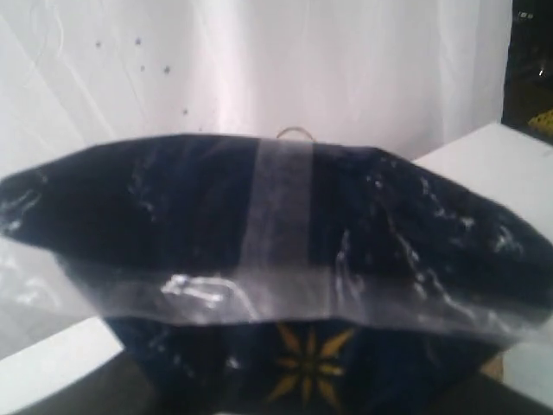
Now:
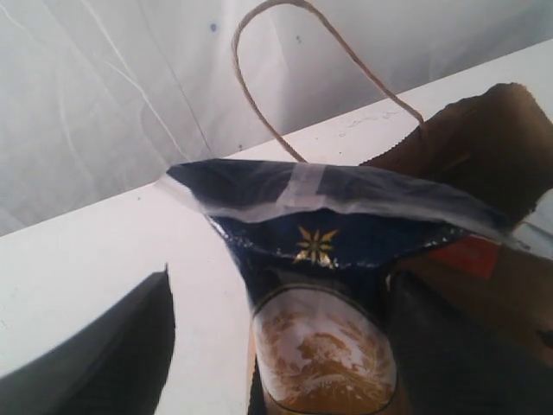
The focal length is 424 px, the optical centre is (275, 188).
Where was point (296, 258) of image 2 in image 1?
moved
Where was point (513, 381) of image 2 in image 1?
on the gripper
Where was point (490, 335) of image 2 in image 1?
on the gripper
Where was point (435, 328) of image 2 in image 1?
on the gripper
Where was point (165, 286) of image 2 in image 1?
on the gripper
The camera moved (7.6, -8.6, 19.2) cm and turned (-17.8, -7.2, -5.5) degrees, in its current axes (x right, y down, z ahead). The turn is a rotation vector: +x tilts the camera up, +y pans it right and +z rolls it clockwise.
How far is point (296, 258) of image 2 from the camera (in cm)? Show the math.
In image 1: it moved, so can't triangulate
Depth ~ 12.0 cm
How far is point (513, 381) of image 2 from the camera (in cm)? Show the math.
In image 1: it moves with the camera, so can't triangulate
Depth ~ 6.8 cm
